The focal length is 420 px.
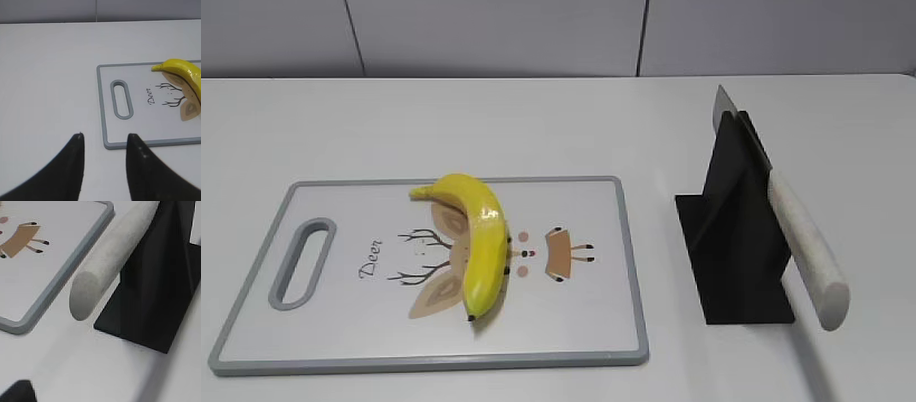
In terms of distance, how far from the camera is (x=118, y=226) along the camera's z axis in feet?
0.93

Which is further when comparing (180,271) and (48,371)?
(180,271)

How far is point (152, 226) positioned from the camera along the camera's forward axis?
32.2cm

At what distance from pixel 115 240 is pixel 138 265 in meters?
0.06

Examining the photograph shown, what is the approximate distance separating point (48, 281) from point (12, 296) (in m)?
0.04

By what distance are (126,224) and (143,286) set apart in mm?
75

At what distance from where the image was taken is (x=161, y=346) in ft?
1.27

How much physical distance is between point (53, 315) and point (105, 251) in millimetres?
179

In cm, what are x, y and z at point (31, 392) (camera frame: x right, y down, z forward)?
(-1.8, 2.3, 10.9)

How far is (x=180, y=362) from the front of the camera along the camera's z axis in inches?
14.82

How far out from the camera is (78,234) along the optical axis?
49.6cm

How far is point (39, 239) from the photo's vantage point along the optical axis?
1.617 feet

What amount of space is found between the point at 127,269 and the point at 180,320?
100 mm

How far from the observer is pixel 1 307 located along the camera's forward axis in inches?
16.81

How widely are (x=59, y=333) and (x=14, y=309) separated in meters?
0.05

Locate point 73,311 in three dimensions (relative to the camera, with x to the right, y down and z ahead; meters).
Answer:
(-0.016, 0.006, 0.246)

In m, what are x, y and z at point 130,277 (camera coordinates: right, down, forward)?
(0.024, -0.019, 0.339)

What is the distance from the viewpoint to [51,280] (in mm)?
448

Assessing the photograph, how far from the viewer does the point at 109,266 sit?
25.4 cm
